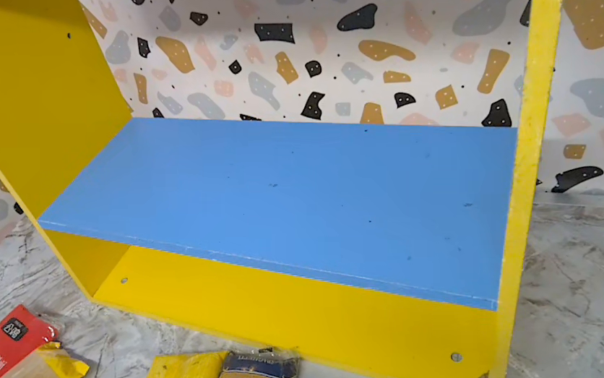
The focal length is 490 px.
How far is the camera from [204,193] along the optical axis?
0.51m

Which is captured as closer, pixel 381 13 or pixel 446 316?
pixel 446 316

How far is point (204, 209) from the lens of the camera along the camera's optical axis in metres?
0.49

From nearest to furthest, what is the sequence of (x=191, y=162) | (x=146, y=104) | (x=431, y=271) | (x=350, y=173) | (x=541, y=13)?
(x=541, y=13) → (x=431, y=271) → (x=350, y=173) → (x=191, y=162) → (x=146, y=104)

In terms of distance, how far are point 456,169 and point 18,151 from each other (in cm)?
45.5

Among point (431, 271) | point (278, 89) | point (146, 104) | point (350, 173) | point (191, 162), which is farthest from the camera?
point (146, 104)

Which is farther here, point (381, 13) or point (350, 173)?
point (381, 13)

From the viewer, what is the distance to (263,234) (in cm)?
44.8

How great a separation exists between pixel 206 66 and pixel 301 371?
0.43m

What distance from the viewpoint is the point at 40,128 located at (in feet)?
1.78

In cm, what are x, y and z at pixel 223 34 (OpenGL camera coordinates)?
(-10.9, 18.9, -67.2)

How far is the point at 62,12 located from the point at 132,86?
0.21 m

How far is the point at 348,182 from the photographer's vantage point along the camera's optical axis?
0.48 meters

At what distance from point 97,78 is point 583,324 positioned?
603mm

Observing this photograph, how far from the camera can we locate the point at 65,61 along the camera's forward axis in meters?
0.57

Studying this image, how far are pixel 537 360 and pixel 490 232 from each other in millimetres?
151

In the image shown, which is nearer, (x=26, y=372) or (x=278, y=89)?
(x=26, y=372)

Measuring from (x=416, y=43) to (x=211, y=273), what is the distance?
1.170ft

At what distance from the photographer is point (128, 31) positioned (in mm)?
715

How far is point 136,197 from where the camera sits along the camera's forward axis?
0.53 metres

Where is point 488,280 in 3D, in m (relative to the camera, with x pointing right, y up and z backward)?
(0.134, -0.065, -0.362)

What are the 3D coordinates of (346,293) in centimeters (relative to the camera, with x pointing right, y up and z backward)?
(4.8, -11.2, -54.5)

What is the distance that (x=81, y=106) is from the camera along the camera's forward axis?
594 mm
